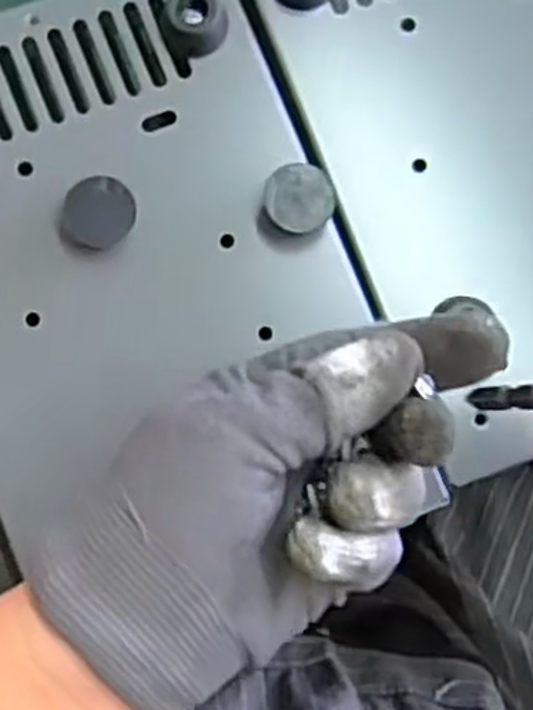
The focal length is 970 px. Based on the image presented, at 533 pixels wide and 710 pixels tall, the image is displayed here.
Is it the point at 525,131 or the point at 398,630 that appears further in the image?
the point at 398,630

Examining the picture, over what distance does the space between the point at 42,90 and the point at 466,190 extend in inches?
6.38

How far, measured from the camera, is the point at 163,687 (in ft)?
0.816

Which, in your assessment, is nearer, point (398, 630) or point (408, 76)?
point (408, 76)

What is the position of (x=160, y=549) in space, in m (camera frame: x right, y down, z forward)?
(-0.027, 0.049, 0.241)

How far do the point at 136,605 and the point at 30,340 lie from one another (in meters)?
0.136

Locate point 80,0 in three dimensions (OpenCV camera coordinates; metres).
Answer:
(-0.070, -0.133, 0.374)

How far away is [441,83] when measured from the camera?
0.375 metres

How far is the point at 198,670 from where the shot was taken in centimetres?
25.3

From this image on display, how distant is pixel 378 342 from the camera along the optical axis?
26.0cm

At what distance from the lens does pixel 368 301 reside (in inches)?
13.89

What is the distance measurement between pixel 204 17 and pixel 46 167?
80mm

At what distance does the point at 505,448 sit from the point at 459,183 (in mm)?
101

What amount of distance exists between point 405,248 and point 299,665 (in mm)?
201

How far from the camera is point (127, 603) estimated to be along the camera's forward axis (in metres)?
0.242

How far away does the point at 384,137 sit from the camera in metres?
0.370

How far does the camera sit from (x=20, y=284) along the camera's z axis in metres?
0.351

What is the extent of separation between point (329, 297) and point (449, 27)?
11.8cm

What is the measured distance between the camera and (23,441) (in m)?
0.343

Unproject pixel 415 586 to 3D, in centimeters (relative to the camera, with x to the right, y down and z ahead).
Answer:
(8.2, 12.8, 52.5)
